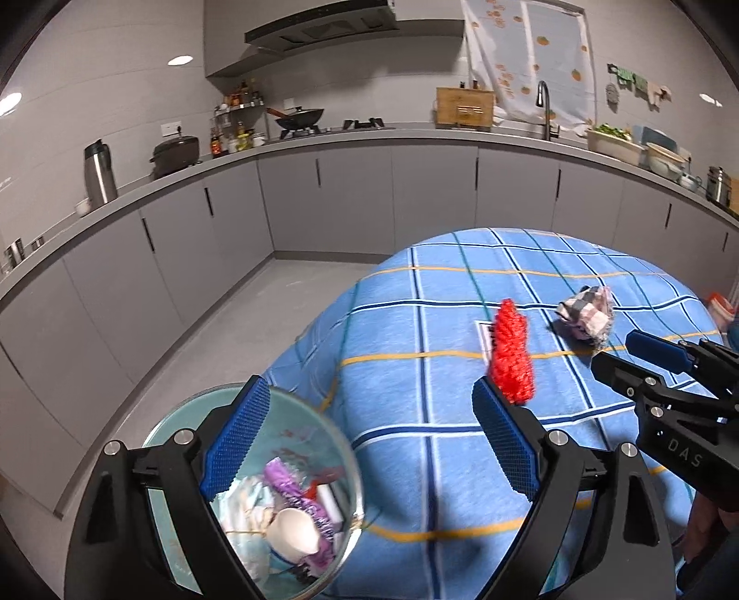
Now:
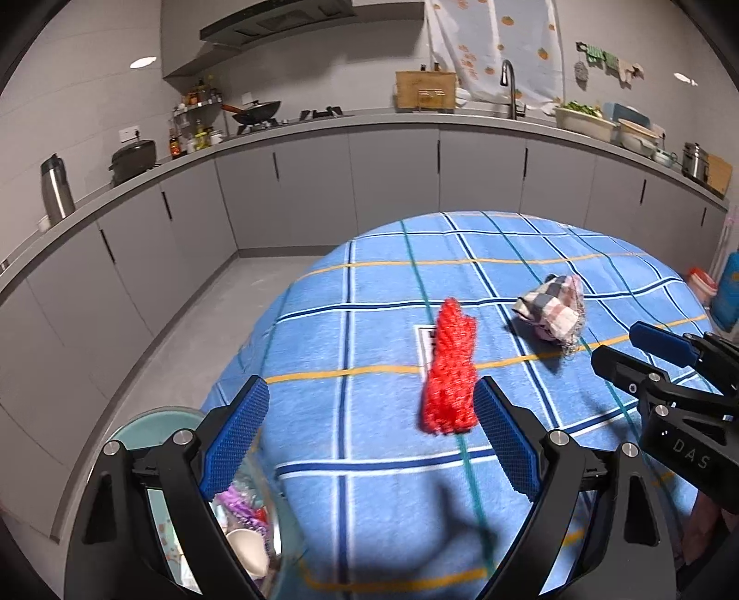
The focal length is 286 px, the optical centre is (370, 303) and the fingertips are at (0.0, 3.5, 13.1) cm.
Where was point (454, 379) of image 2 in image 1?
[517, 359]
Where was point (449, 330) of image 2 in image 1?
[508, 323]
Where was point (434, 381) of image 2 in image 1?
[501, 361]
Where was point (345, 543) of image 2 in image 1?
[433, 492]
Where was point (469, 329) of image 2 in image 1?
[522, 324]
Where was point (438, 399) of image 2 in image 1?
[504, 375]
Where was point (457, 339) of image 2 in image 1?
[515, 330]
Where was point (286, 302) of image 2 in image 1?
[357, 295]
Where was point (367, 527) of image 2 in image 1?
[451, 478]
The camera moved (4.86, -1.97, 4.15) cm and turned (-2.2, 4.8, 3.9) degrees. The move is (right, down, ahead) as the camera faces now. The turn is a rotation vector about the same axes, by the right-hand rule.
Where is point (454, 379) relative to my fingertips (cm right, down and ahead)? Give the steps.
Match in image 1: (517, 359)
Lens distortion: significant, but it mostly cancels in the depth
Without the rotation = (517, 359) rotated by (2.2, -4.8, -3.9) degrees = (490, 337)
Parallax in y = 337 − 379 = -42 px
Pixels from centre = 337 − 303 = 34 px
Depth = (focal length × move down − pixels from centre × move ahead) ÷ parallax = (286 × (-1.97) − 34 × 4.15) ÷ (-42) = (-563.42 − 141.1) ÷ (-42) = -704.52 ÷ (-42) = 16.8 cm
Right of the camera ≈ 5.2 cm
Down from the camera ≈ 4.7 cm
Offset = (right, down, depth) − fingertips = (5.2, 4.7, 16.8) − (0.0, 3.5, 13.1) = (5.2, 1.2, 3.7) cm
Between the fingers? no
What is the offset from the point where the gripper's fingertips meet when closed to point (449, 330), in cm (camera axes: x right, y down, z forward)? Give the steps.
Match in image 1: (508, 323)
Lens distortion: too large to triangulate
Depth ≈ 21.4 cm
Right of the camera ≈ 6.1 cm
Down from the camera ≈ 2.1 cm
Offset = (right, down, depth) − fingertips = (6.1, 2.1, 21.4) − (0.0, 3.5, 13.1) = (6.1, -1.4, 8.3) cm
Between the fingers? no
